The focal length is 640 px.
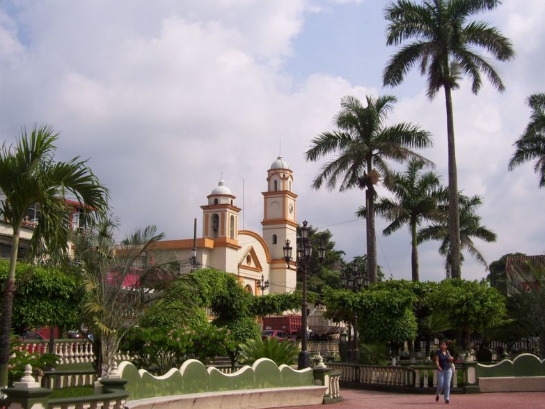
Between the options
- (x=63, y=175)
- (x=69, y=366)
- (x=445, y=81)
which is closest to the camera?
(x=63, y=175)

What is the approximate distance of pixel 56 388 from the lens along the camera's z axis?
44.7 ft

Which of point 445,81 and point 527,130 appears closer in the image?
point 445,81

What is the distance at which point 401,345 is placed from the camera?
89.9ft

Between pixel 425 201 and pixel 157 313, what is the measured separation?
26.3m

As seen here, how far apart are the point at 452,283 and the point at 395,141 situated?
9.83 metres

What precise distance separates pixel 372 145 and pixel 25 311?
70.1ft

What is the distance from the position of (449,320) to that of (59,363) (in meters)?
14.2

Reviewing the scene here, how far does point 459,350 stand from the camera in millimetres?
25347

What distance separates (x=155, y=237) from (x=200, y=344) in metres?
2.88

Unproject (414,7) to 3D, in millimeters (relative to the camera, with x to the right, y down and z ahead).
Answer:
(6400, -8879, 28971)

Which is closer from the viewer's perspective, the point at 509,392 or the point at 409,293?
the point at 509,392

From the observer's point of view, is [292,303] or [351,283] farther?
[292,303]

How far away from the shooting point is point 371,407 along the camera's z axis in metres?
13.9

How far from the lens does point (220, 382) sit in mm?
11639

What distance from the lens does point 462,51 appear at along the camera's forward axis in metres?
28.7

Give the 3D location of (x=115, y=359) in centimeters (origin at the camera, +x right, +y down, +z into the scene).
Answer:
(-409, 404, 1666)

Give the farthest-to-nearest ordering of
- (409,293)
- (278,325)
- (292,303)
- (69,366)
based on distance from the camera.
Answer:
(278,325) > (292,303) > (409,293) > (69,366)

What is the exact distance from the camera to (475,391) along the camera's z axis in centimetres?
1910

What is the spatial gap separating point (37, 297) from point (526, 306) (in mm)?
18969

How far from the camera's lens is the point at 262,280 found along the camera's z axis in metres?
62.6

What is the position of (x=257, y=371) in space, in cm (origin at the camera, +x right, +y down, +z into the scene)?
(-29, 332, 1276)

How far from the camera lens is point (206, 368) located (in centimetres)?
1154
